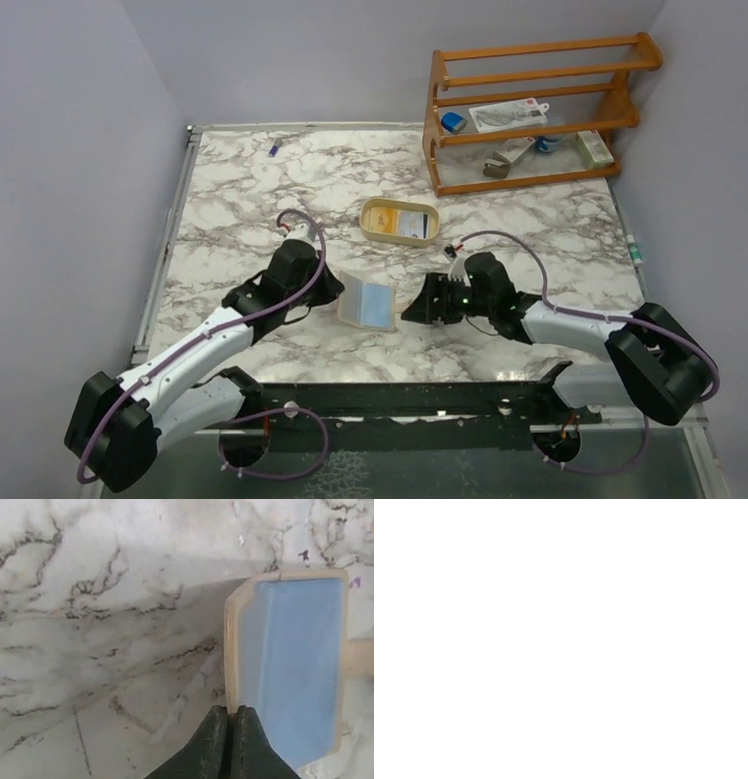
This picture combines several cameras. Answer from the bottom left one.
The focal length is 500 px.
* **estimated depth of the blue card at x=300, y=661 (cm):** 23.3
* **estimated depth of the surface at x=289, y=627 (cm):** 22.3
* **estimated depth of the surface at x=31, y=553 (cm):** 19.9
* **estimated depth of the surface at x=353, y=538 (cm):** 26.4
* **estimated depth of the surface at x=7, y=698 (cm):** 20.1
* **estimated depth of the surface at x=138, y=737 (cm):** 22.5
